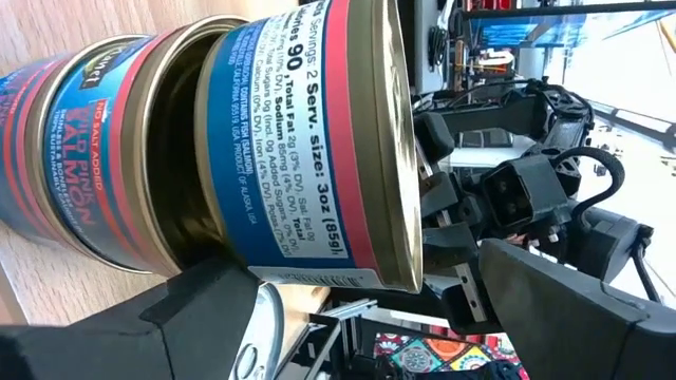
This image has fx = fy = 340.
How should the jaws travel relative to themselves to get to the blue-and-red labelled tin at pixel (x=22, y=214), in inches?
4.2 in to the left, 0.6 in up and 0.1 in back, gripper frame.
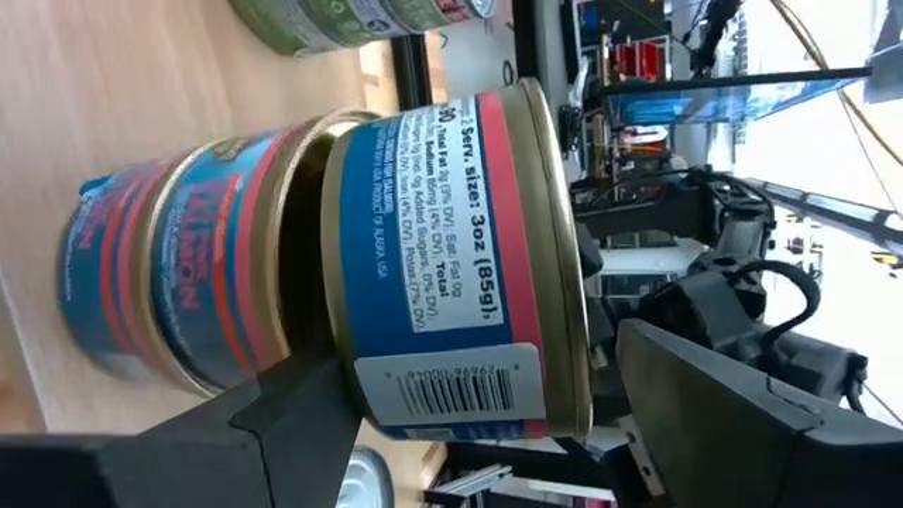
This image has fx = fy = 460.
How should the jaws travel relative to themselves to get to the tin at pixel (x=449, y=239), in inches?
0.4 in to the left, 1.2 in up and 0.7 in back, gripper frame.
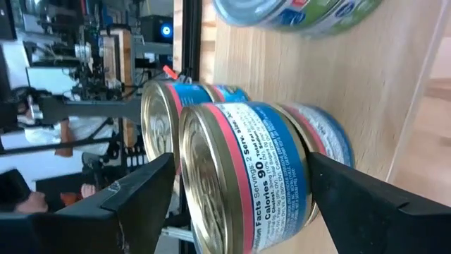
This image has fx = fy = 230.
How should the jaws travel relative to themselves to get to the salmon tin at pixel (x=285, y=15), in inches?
0.8 in to the right, 2.6 in up and 1.0 in forward, gripper frame.
